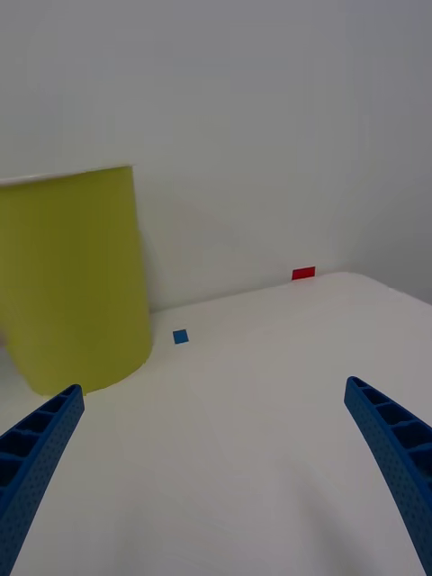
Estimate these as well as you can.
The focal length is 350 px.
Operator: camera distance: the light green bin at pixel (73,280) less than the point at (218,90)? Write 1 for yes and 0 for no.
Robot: 1
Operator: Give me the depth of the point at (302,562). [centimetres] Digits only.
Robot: 20.5
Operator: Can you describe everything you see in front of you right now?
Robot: A white surface with a plain pale wall behind it stretches out ahead, and a large yellow-green container stands on the left. A small blue square piece lies near the container, and a small red piece sits further back by the wall. Two blue gripper fingers show at the lower left and right edges.
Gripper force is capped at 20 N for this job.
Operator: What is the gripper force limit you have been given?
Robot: 20 N
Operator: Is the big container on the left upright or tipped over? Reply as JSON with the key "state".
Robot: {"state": "upright"}
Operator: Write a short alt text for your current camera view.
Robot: Gripper facing yellow-green container on white surface
